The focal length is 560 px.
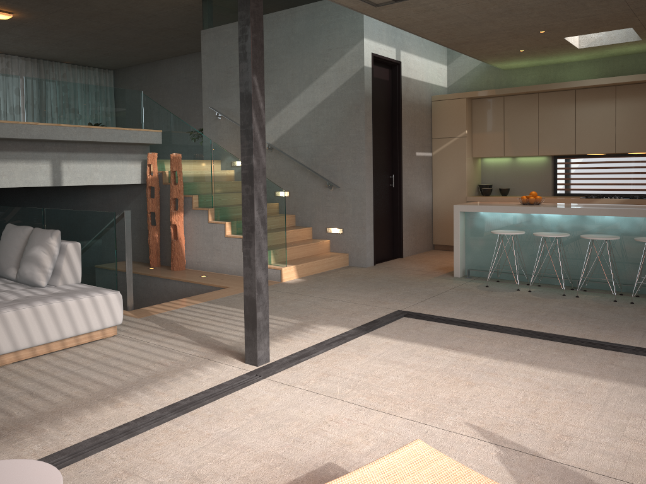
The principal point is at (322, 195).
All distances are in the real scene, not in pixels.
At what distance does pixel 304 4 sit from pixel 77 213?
4502 mm

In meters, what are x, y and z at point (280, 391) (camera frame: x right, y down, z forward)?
(-0.26, 1.21, 3.44)

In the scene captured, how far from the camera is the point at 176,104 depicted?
14.1 metres

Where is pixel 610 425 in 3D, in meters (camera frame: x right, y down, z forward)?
(1.50, 1.20, 2.91)

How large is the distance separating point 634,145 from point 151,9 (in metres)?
8.19

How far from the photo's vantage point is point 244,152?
12.5 ft

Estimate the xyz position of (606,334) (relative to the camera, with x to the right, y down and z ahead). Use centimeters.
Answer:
(226, 111, 444)

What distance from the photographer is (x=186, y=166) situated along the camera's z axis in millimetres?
7889

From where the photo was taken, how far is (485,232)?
6.84 meters

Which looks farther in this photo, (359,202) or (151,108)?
(151,108)

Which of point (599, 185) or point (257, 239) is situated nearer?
point (257, 239)

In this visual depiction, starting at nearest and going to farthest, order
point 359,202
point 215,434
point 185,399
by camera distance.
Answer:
1. point 215,434
2. point 185,399
3. point 359,202

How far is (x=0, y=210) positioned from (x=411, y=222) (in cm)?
564

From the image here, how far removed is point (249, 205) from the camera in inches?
150

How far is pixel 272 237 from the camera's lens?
274 inches

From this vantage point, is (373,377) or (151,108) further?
(151,108)

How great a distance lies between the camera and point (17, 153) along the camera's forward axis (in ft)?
22.1

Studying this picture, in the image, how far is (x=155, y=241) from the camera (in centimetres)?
799

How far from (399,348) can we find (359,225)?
3.61 metres

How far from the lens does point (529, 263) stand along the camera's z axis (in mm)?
6536

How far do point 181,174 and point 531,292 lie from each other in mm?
4718

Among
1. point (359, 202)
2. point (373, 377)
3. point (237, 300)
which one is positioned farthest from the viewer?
point (359, 202)

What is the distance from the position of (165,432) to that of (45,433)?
1.99ft
